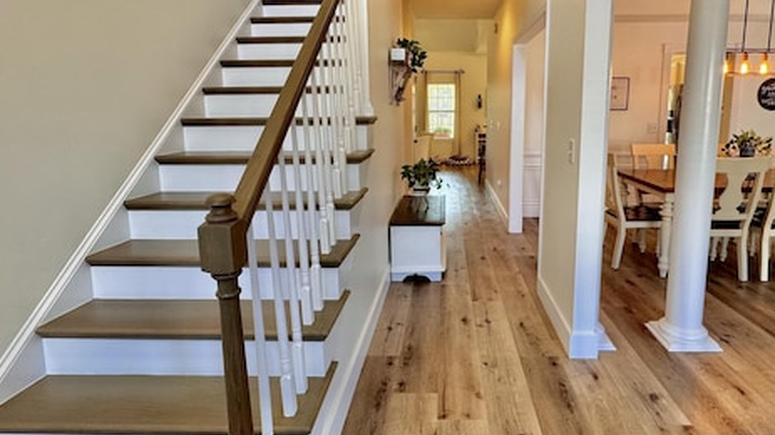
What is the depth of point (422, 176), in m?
3.90
